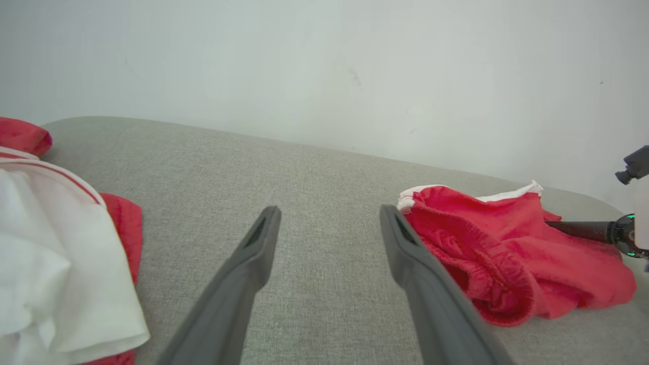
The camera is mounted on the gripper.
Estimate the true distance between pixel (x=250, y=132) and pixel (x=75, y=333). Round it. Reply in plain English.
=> The distance from pixel (x=250, y=132) to pixel (x=75, y=333) is 48 centimeters.
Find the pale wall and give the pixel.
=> (x=325, y=65)
